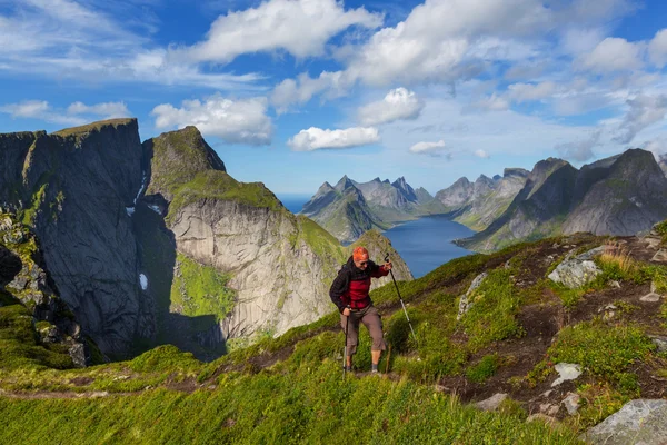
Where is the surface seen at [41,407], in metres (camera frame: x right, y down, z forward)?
(-17.47, 11.08, 20.30)

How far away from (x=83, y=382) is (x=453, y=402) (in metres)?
27.9

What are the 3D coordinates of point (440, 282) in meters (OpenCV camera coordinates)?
(8.29, 4.60, 26.19)

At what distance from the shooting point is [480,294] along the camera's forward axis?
16109 mm

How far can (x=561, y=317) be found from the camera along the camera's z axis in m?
12.3

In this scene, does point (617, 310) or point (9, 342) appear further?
point (9, 342)

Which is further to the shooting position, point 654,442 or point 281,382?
point 281,382

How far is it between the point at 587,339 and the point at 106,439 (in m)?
18.1

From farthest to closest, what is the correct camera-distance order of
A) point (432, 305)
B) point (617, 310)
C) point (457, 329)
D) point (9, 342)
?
point (9, 342), point (432, 305), point (457, 329), point (617, 310)

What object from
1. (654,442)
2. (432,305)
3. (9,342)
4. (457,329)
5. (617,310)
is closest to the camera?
(654,442)

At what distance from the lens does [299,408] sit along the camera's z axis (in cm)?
1046

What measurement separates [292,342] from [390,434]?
16.1 m

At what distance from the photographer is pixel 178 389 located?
17.8 meters

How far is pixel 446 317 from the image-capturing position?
659 inches

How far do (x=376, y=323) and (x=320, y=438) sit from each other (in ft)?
13.2

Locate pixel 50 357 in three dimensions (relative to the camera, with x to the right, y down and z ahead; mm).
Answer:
(-30232, 14433, 36219)

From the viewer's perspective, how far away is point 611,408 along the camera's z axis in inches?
295

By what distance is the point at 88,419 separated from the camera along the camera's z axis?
1666 cm

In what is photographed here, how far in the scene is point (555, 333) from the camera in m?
11.9

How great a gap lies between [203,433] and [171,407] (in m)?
4.11

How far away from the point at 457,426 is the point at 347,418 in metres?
3.15

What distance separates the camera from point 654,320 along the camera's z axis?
10414 millimetres

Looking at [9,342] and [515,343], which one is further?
[9,342]
